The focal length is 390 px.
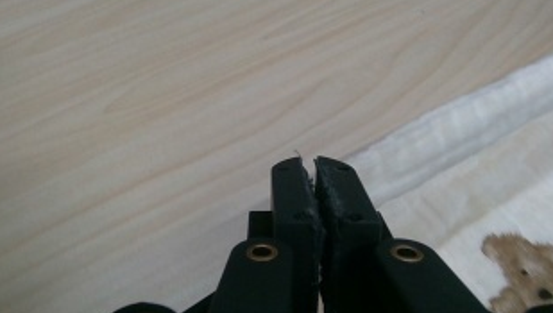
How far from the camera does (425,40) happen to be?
23.8cm

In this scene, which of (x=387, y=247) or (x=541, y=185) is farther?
(x=541, y=185)

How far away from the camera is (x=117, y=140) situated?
194 millimetres

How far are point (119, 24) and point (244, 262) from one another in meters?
0.221

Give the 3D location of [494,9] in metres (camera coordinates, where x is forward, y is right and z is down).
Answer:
(0.256, 0.143, -0.096)

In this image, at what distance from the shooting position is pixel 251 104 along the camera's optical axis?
0.682ft

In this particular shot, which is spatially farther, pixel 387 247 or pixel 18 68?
pixel 18 68

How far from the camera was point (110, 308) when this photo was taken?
150 mm

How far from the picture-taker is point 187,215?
0.564 ft

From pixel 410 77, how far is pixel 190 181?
5.29 inches

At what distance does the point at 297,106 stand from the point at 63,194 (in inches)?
4.79

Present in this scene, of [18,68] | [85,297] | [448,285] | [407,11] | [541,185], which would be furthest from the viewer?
[407,11]

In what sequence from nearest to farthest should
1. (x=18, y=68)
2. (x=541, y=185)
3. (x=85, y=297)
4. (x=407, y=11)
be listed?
(x=85, y=297), (x=541, y=185), (x=18, y=68), (x=407, y=11)

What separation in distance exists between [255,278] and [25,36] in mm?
244

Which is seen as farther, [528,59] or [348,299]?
[528,59]

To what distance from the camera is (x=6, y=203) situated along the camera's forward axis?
175mm

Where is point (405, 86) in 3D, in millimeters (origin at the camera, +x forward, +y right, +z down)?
(216, 71, -39)

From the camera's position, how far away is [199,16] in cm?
24.7

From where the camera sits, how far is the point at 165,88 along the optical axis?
214 millimetres

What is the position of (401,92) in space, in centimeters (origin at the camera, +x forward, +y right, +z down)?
(21.4, 6.9, -3.5)

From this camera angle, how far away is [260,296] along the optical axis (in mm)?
61

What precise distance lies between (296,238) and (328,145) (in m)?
0.118

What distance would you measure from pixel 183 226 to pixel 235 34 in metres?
0.126
